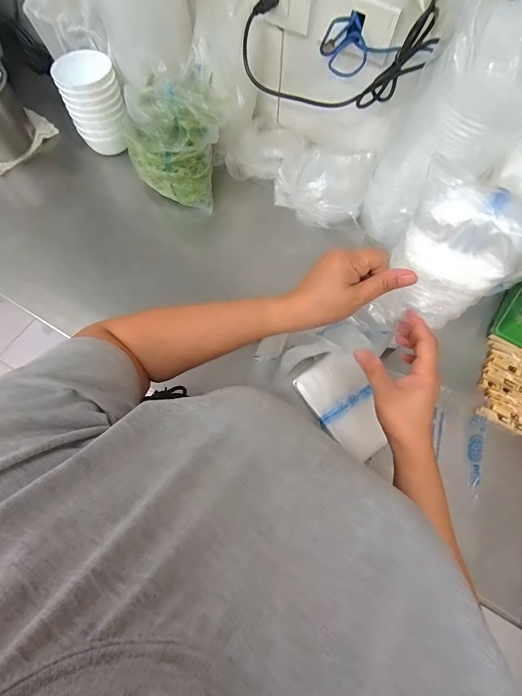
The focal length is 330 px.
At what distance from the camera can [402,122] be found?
1.607ft

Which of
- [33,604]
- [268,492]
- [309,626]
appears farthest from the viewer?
[268,492]

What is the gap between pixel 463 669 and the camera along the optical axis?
7.12 inches

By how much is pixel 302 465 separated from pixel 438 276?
23.9 cm

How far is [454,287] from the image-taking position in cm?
34.1

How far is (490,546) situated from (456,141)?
548mm

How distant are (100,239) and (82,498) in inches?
24.26

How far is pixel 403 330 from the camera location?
1.273 feet

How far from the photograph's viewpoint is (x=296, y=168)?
0.627 meters

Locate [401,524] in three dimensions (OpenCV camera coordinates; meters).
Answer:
(0.100, 0.127, 0.235)

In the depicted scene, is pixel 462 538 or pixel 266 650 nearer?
pixel 266 650

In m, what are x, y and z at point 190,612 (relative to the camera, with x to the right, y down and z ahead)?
(-0.034, 0.126, 0.156)

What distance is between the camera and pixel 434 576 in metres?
0.219

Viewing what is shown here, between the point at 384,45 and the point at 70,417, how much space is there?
659mm

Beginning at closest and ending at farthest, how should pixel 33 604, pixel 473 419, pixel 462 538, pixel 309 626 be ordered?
pixel 33 604
pixel 309 626
pixel 462 538
pixel 473 419

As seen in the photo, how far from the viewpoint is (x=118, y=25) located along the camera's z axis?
1.787 feet

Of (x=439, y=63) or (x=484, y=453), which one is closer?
(x=439, y=63)

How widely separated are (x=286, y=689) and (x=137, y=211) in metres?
0.737

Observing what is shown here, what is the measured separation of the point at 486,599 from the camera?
435 mm

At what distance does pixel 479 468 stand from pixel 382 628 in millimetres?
397

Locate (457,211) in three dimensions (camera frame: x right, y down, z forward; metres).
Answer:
(0.179, -0.124, 0.301)

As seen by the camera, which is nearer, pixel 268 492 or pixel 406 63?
pixel 268 492

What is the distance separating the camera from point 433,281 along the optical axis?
341 millimetres
